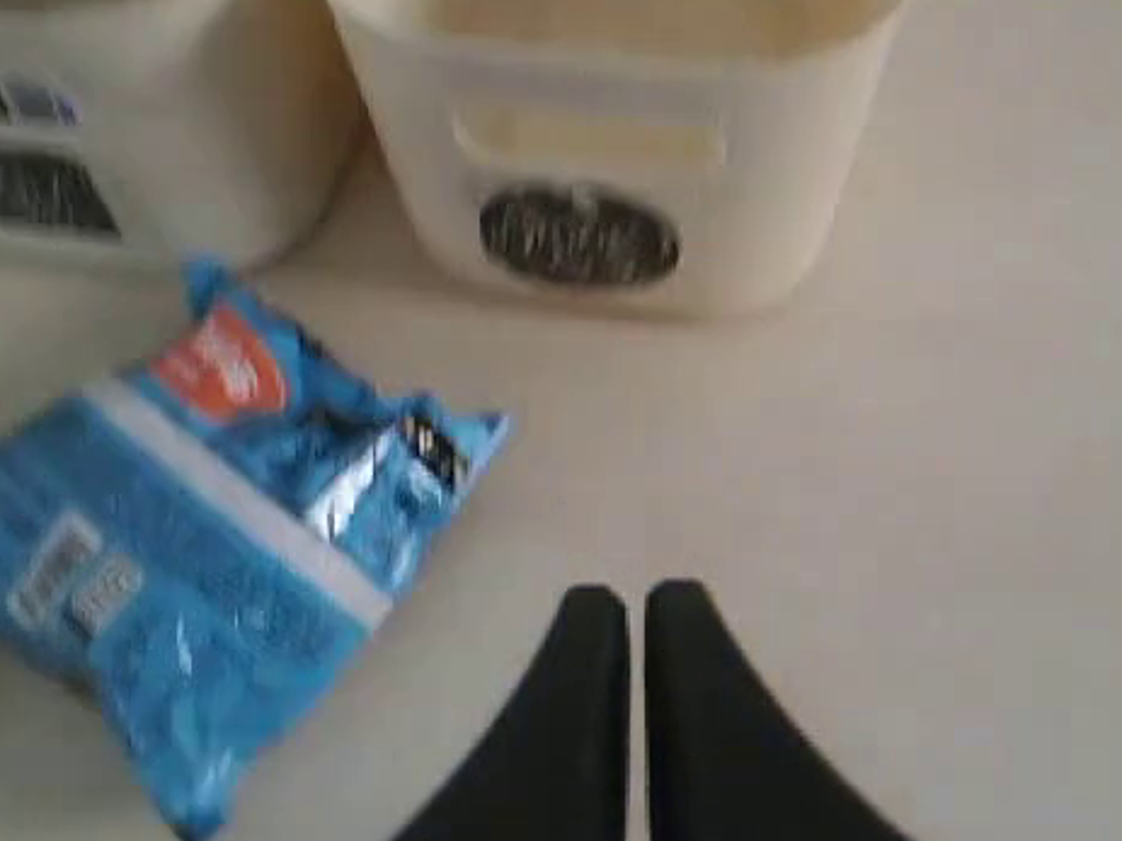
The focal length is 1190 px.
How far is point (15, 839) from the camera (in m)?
0.34
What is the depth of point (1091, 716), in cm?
35.8
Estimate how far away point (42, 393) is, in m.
0.43
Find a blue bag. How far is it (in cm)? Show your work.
Location: (199, 531)
Edges: (40, 666), (326, 354)
Span in the image = √((326 − 40)² + (666 − 354)²) = 423 px
Real span ≈ 12.6 cm
Distance from the camera = focal length × real span / span in the image = 1190 × 12.6 / 423 = 35.4 cm
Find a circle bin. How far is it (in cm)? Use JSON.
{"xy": [621, 23], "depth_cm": 52.8}
